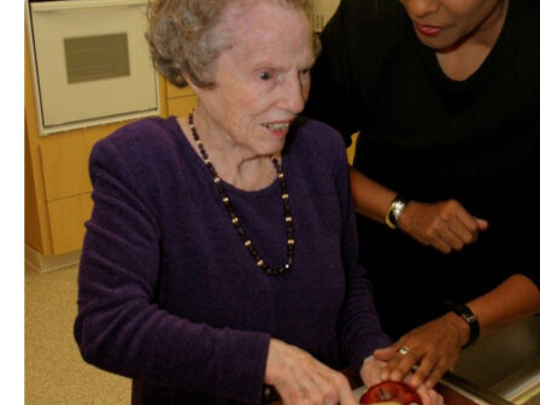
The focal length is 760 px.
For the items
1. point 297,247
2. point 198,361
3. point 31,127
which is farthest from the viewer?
point 31,127

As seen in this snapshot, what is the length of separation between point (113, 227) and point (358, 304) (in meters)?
0.45

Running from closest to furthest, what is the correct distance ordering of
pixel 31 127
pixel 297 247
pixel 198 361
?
1. pixel 198 361
2. pixel 297 247
3. pixel 31 127

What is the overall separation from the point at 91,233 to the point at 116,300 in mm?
110

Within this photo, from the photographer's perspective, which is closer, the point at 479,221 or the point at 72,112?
the point at 479,221

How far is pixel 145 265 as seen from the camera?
1.06 m

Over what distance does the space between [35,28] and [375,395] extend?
2.81m

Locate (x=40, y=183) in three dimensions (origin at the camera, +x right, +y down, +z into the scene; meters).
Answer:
(-1.10, -0.09, 3.65)

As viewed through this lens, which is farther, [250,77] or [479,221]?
[479,221]

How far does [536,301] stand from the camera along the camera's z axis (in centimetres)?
130

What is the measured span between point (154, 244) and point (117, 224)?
0.06 m

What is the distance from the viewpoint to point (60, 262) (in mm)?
3935

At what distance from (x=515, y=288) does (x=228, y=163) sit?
1.79ft

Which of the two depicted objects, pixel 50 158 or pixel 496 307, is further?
pixel 50 158

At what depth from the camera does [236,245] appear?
1.14m

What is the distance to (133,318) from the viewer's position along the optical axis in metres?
1.01

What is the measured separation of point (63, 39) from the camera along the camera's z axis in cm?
347

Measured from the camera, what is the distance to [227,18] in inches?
41.9

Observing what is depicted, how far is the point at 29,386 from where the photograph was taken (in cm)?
288

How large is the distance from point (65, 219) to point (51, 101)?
24.0 inches

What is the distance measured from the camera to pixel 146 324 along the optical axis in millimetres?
1002

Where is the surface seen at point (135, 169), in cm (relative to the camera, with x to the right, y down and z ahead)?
(-19, -5, 108)

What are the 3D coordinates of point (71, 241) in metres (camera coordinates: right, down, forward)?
(-1.00, 0.20, 3.84)
